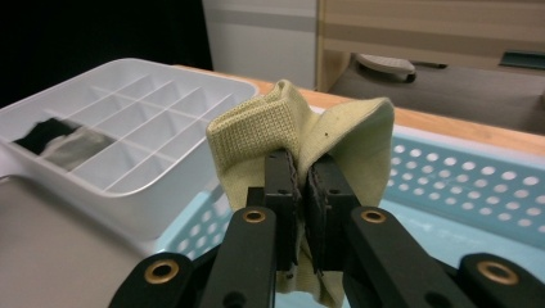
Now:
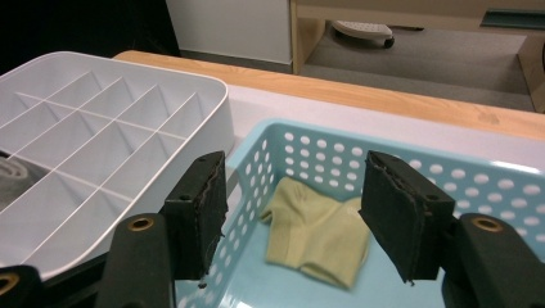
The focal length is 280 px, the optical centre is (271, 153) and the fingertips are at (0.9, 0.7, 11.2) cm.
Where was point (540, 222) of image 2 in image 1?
[521, 207]
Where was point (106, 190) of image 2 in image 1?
[158, 154]
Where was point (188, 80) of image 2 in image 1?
[227, 83]
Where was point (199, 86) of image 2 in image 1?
[235, 89]
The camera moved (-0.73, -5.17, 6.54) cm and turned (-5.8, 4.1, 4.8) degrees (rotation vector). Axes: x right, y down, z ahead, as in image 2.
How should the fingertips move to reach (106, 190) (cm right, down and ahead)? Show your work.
In image 1: (158, 154)
Lens distortion: small
Without the rotation = (158, 154) rotated by (5.8, -4.1, -4.8) degrees = (133, 136)
Shift in y = 136 - 190 = -54 px
Pixels from centre = 136 - 153 = -17 px
Depth = (focal length · move down - pixels from centre · move ahead) / shift = (280 · (-5.17) - (-17) · 6.54) / (-54) = (-1447.6 - (-111.18)) / (-54) = -1336.42 / (-54) = 24.7 cm
Right of the camera ≈ -14.7 cm
Down from the camera ≈ 3.3 cm
From the fingertips = (right, down, depth) - fingertips = (-14.7, 3.3, 24.7) - (0.9, 0.7, 11.2) = (-15.6, 2.6, 13.5) cm
Would closing now pinch that exact spot? no
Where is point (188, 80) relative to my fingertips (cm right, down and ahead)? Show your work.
In image 1: (227, 83)
Lens distortion: small
Without the rotation = (227, 83) rotated by (5.8, -4.1, -4.8) degrees = (197, 56)
Shift in y = 56 - 80 = -24 px
Pixels from centre = 56 - 153 = -97 px
Depth = (focal length · move down - pixels from centre · move ahead) / shift = (280 · (-5.17) - (-97) · 6.54) / (-24) = (-1447.6 - (-634.38)) / (-24) = -813.22 / (-24) = 33.9 cm
Right of the camera ≈ -10.2 cm
Down from the camera ≈ -9.0 cm
From the fingertips = (right, down, depth) - fingertips = (-10.2, -9.0, 33.9) - (0.9, 0.7, 11.2) = (-11.1, -9.7, 22.7) cm
Would closing now pinch that exact spot? no
